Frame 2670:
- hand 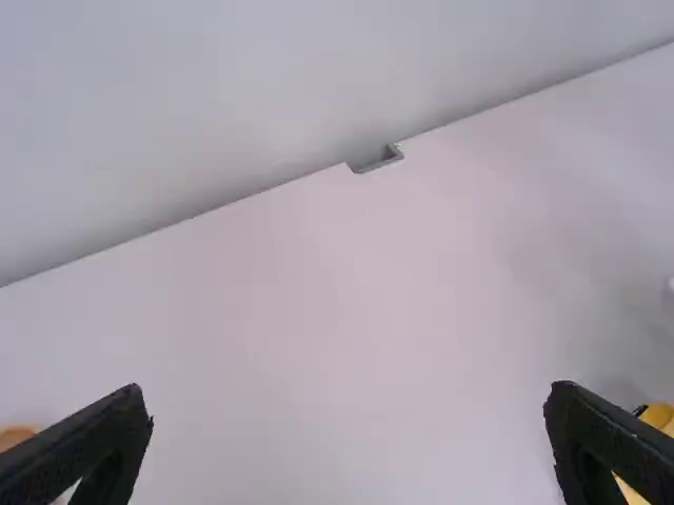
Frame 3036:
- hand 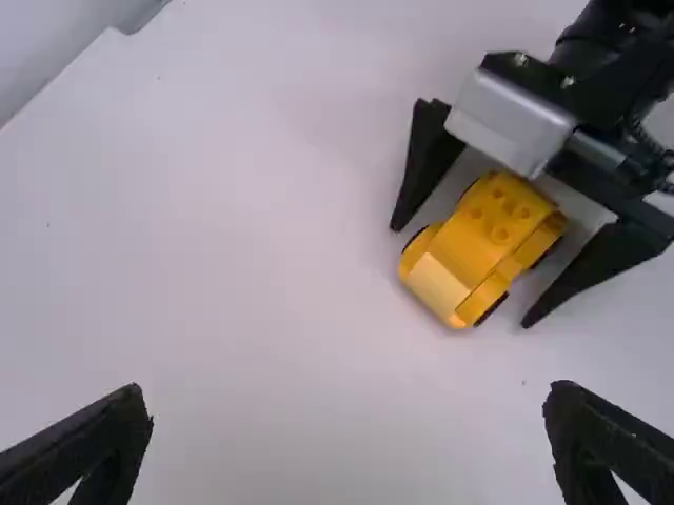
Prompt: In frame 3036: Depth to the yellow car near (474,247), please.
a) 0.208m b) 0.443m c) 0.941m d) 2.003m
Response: a

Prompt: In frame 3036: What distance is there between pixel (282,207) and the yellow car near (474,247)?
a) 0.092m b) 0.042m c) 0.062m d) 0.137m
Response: d

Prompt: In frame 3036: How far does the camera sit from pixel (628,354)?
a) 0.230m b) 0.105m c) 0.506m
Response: a

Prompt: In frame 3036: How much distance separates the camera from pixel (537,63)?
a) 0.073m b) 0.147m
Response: b

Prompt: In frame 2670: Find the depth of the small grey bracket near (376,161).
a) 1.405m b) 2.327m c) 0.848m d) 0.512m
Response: d

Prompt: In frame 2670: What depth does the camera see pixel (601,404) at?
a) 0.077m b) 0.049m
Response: a

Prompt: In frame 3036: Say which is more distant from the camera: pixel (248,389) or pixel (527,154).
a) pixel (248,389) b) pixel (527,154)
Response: a

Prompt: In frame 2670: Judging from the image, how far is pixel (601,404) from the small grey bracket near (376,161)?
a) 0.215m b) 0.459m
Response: b

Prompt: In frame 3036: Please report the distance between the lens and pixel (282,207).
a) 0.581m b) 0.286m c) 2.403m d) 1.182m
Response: b

